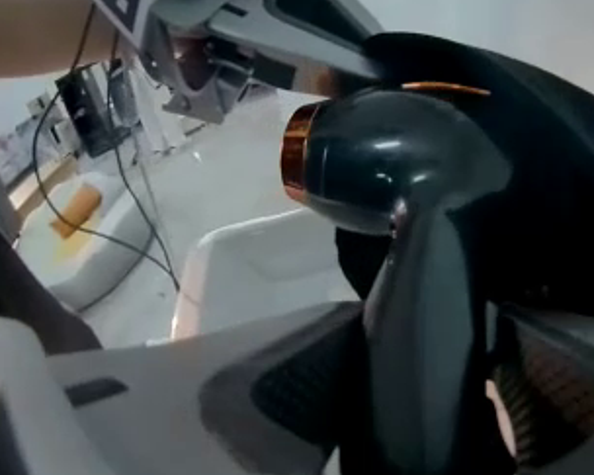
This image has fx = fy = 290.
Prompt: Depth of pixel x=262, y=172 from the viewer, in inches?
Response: 80.6 inches

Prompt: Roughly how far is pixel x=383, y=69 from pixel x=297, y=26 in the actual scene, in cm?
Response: 5.3 centimetres

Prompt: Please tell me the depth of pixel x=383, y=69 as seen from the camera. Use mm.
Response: 137 millimetres

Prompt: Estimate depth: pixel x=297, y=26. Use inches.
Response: 5.4 inches

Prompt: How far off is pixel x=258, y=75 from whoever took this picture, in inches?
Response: 5.9 inches

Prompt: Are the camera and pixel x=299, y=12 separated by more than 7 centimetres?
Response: Yes

